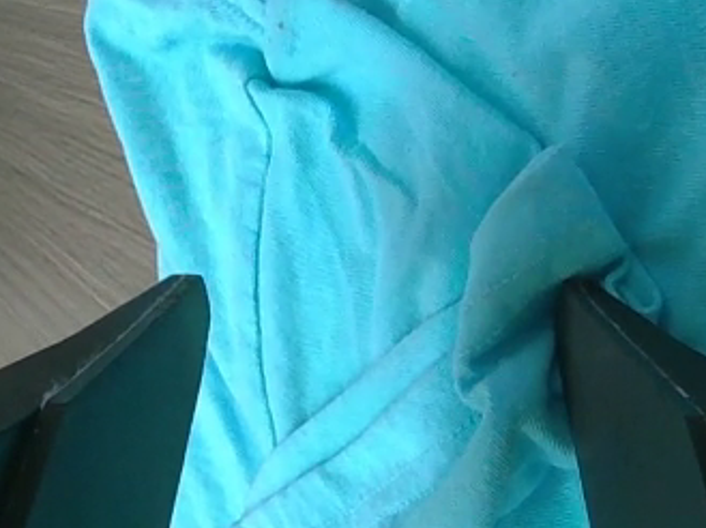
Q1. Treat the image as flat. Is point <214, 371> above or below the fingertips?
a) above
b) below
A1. b

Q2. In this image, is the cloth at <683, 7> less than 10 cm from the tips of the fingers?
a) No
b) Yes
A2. b

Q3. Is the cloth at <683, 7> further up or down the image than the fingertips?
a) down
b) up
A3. b

